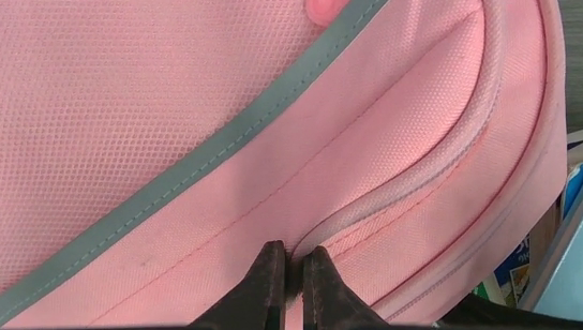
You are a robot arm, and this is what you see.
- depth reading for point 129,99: 0.150 meters
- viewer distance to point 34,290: 0.152 meters
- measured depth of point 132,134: 0.151 meters
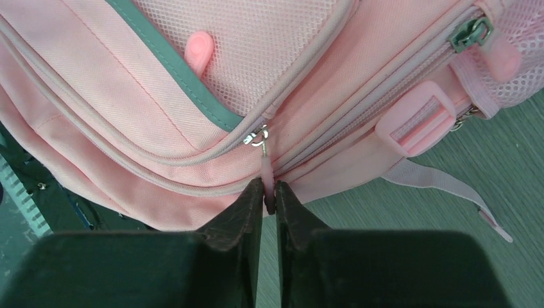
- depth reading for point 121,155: 0.166 meters
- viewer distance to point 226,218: 0.090 meters
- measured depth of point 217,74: 0.129 meters
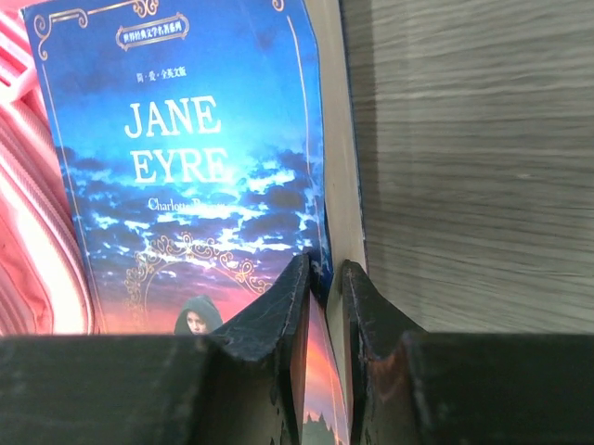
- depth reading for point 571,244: 0.103 meters
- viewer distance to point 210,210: 0.161 meters
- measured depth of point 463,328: 0.138 meters
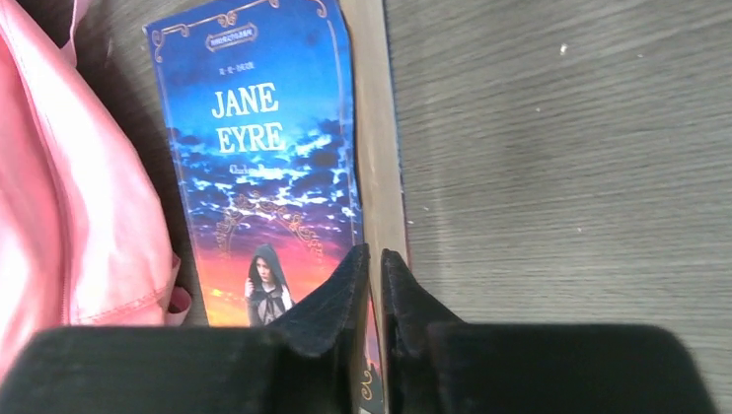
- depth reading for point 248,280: 0.257 meters
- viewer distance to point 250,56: 0.210 meters
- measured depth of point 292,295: 0.237 meters
